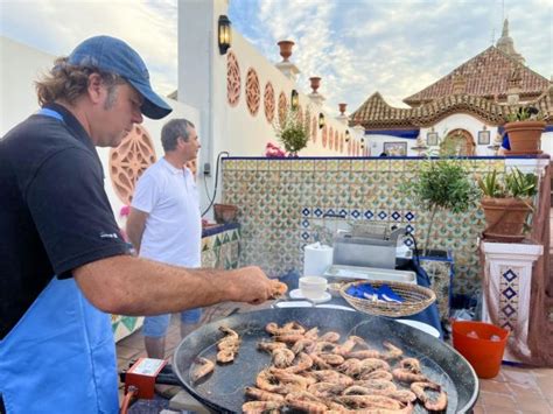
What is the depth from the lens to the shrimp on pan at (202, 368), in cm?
117.7
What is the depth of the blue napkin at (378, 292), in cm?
177.5
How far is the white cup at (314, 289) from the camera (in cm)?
177.0
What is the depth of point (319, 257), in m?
2.225
